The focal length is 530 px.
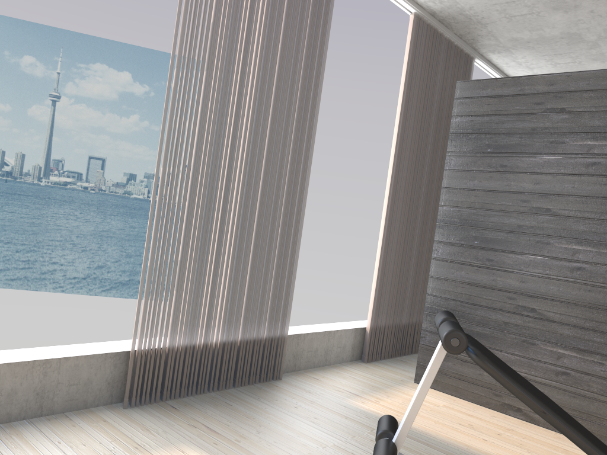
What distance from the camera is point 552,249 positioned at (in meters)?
3.17

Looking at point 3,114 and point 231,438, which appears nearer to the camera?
point 231,438

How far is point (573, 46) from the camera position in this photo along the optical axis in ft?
14.3

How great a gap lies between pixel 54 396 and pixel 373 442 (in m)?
1.50

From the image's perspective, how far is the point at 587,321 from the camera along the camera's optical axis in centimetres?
302

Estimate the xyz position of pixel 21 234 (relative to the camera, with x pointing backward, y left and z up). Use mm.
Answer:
(-29095, 15633, -377)

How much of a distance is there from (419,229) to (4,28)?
31.3 metres

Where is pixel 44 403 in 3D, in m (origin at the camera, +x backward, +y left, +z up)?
(-2.33, 1.15, -0.78)

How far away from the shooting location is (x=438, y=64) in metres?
4.38

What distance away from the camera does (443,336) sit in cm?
166

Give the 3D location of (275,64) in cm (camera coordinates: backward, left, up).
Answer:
(-302, 16, 94)

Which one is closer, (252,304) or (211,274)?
(211,274)

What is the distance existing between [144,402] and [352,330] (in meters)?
1.80

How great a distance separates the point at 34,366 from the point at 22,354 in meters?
0.10

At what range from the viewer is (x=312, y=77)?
10.7 ft

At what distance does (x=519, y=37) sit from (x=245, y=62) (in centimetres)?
263

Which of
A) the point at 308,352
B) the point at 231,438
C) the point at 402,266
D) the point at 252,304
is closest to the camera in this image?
the point at 231,438

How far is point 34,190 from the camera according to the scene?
29172mm

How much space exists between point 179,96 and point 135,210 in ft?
97.7

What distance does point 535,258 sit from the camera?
3.24 m

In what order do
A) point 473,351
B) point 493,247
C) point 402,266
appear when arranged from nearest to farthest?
point 473,351 < point 493,247 < point 402,266

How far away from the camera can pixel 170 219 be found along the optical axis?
2620 mm

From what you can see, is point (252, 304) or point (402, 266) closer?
point (252, 304)
